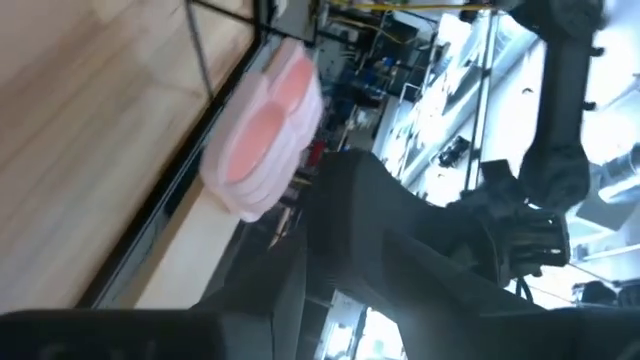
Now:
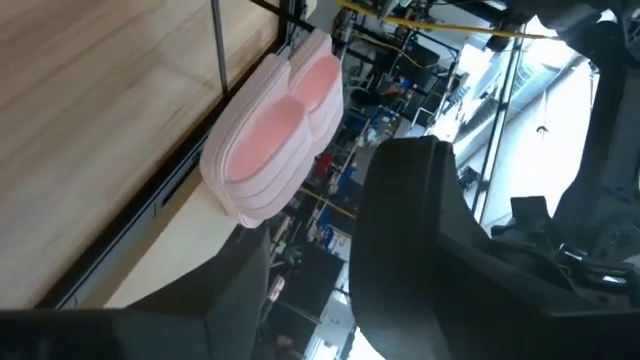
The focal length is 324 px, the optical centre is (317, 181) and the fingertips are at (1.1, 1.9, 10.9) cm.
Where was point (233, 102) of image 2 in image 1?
[224, 115]
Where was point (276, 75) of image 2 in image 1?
[257, 88]
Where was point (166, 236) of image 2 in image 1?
[179, 240]
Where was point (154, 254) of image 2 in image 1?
[172, 256]
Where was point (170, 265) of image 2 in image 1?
[186, 263]
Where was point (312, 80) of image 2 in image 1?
[289, 85]
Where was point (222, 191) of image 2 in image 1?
[223, 192]
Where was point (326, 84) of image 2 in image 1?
[302, 86]
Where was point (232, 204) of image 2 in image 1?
[233, 202]
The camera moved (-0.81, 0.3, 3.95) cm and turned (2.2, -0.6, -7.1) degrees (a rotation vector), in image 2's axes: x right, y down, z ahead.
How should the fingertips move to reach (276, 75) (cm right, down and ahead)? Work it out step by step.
In image 1: (257, 88)
Lens distortion: small
Corrected for the turn = (257, 88) rotated by (-2.2, 0.6, 7.1) degrees = (272, 95)
Parallax in y = 95 − 75 = 20 px
Pixels from centre = 95 − 181 = -86 px
Depth = (focal length × move down − pixels from centre × move ahead) ÷ parallax = (324 × 0.3 − (-86) × 3.95) ÷ 20 = (97.2 − (-339.7)) ÷ 20 = 436.9 ÷ 20 = 21.8 cm
Right of the camera = (x − centre x) × depth ÷ focal length = (276 − 317) × 21.8 ÷ 324 = -2.8 cm
Down from the camera = (y − centre y) × depth ÷ focal length = (75 − 181) × 21.8 ÷ 324 = -7.1 cm
From the fingertips = (right, down, depth) − fingertips = (-2.8, -7.1, 21.8) − (1.1, 1.9, 10.9) = (-3.9, -9.0, 10.9) cm
Between the fingers? no
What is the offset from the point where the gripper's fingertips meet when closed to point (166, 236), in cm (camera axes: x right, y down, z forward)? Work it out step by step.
In image 1: (179, 240)
Lens distortion: small
Corrected for the turn = (179, 240) rotated by (-2.2, 0.6, 7.1) degrees = (175, 235)
Parallax in x = 175 − 166 = 9 px, too small to triangulate
Estimated depth ≈ 25.0 cm
Right of the camera = (x − centre x) × depth ÷ focal length = (166 − 317) × 25.0 ÷ 324 = -11.7 cm
Down from the camera = (y − centre y) × depth ÷ focal length = (236 − 181) × 25.0 ÷ 324 = 4.2 cm
From the fingertips = (right, down, depth) − fingertips = (-11.7, 4.2, 25.0) − (1.1, 1.9, 10.9) = (-12.8, 2.3, 14.1) cm
Between the fingers? no
